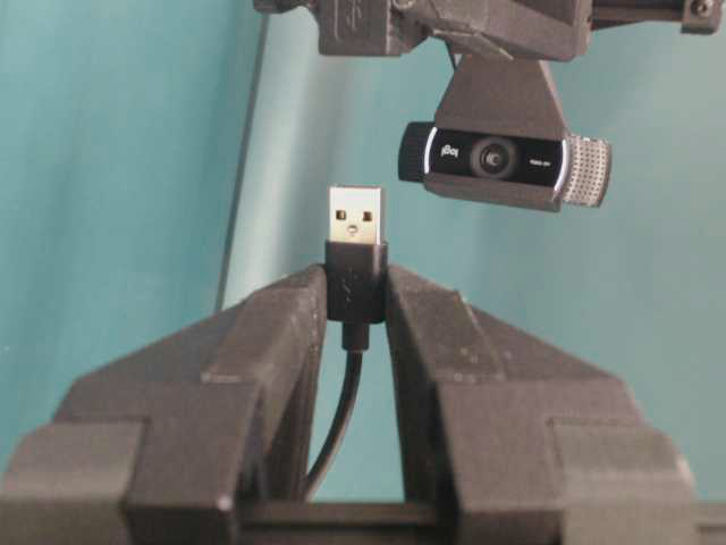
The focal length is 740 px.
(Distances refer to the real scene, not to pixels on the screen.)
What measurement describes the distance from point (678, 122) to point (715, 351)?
18.7 centimetres

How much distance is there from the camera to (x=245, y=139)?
54.4 centimetres

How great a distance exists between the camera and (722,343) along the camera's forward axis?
1.896ft

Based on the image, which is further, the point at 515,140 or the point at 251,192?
the point at 251,192

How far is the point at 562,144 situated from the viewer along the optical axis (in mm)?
346

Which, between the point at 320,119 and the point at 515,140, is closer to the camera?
the point at 515,140

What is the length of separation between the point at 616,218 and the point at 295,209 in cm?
26.6

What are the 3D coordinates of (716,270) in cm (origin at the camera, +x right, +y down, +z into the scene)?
(28.2, -0.9, 58.0)

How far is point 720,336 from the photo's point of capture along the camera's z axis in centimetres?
57.8

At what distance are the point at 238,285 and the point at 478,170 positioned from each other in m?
0.236

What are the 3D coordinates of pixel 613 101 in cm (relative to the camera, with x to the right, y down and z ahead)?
(21.3, -15.0, 61.5)

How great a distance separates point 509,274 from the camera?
628 mm

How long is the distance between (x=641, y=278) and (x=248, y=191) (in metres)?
0.323

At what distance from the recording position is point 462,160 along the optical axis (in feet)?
1.213

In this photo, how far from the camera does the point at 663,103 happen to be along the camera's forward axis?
603mm

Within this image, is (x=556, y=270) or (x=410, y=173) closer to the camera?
(x=410, y=173)

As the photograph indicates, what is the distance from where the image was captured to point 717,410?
22.77 inches

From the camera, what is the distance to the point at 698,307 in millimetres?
585

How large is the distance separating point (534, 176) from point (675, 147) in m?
0.306

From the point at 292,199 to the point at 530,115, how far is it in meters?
0.230

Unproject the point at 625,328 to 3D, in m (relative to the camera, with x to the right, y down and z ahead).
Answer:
(0.220, 0.038, 0.606)
